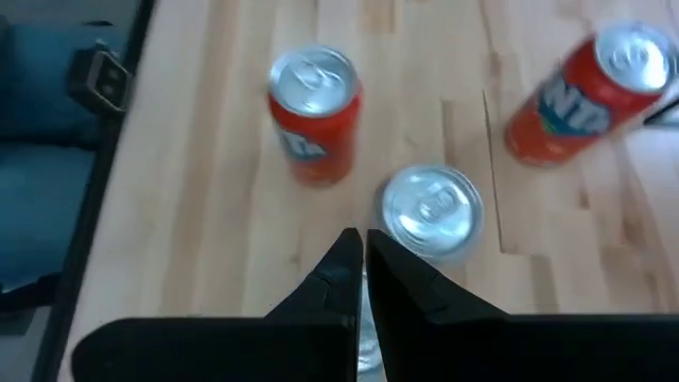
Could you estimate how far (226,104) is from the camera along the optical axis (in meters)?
0.350

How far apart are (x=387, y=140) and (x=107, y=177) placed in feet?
0.884

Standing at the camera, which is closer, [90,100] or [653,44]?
[653,44]

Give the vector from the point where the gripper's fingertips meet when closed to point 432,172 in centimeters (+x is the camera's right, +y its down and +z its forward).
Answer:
(4.3, -2.7, 8.8)

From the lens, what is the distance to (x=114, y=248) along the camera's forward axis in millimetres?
305

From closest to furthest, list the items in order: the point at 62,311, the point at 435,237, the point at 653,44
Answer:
the point at 435,237
the point at 653,44
the point at 62,311

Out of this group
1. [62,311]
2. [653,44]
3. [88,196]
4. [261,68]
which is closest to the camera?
[653,44]

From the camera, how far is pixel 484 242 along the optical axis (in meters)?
0.305

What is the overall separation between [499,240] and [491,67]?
18.5cm

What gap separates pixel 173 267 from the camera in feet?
0.984

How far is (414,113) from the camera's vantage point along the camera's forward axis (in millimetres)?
346

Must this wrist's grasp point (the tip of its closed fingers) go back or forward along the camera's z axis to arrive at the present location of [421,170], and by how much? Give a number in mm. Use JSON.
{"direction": "forward", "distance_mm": 89}

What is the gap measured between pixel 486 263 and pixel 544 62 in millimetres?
231

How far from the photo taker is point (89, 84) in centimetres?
29.5

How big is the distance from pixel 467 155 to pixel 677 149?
20.6 centimetres

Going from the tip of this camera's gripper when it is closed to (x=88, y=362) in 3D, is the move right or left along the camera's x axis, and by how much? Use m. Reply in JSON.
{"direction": "left", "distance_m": 0.036}

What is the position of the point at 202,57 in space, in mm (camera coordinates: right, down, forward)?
(-146, -139, 369)

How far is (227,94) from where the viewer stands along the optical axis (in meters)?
0.353

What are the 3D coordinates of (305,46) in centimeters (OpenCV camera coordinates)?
(-3.6, -15.3, 37.3)

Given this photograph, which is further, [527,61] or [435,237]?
[527,61]

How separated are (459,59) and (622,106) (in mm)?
175

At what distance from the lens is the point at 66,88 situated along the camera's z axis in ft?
0.962

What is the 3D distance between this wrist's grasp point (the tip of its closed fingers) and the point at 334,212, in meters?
0.205

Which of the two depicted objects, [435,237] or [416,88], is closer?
[435,237]

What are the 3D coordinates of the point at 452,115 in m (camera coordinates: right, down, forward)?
(0.115, -0.073, 0.346)

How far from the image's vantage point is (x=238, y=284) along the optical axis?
29.3cm

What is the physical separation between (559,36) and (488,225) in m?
0.238
